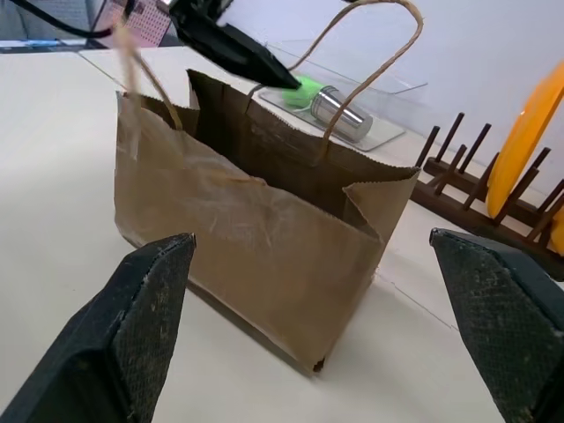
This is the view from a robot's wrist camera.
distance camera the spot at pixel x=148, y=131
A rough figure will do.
Approximately 0.22 m.

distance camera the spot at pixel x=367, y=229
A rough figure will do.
Approximately 0.19 m.

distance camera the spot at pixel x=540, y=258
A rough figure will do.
Approximately 0.38 m.

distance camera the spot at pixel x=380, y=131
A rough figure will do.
Approximately 0.62 m.

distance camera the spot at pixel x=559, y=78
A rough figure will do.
Approximately 0.33 m.

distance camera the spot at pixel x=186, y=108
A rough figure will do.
Approximately 0.25 m.

